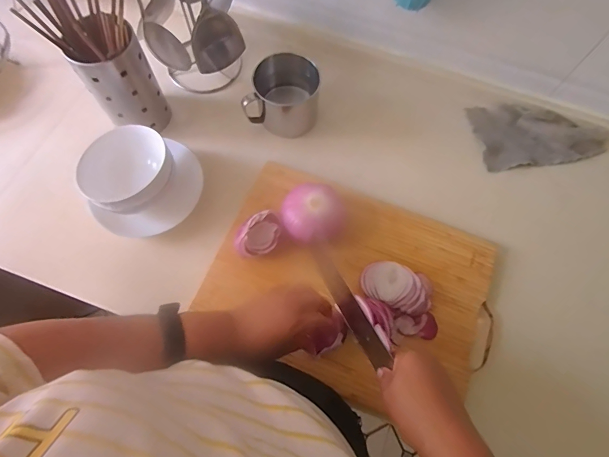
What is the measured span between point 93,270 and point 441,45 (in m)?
0.684

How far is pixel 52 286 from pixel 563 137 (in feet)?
2.892

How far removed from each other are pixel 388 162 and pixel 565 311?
1.221 ft

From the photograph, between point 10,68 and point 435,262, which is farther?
point 10,68

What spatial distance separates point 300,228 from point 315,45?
388mm

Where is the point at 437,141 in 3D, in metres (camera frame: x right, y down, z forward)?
(0.243, -0.159, 0.679)

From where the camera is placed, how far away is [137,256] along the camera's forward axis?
23.14 inches

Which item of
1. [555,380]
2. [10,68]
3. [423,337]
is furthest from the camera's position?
[10,68]

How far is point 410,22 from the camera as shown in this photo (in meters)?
0.631

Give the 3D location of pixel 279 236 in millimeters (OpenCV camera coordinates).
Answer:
(-35, 11, 548)

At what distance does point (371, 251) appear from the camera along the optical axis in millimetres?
571

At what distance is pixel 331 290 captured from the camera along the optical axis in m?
0.545

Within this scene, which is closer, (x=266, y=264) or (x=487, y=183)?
(x=266, y=264)

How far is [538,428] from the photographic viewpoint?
0.568 metres

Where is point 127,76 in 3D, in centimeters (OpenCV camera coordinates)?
(-25.5, -22.0, 54.1)

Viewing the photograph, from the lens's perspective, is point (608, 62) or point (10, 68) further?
point (10, 68)

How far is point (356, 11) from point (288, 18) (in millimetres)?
136

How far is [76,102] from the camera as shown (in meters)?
0.686

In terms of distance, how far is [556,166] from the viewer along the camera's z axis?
652 mm

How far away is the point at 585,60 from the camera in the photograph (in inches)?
22.57

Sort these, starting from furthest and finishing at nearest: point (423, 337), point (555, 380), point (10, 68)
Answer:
point (10, 68) > point (555, 380) > point (423, 337)

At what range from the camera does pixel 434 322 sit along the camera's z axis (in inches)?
21.22

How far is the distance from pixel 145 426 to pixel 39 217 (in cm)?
51.1
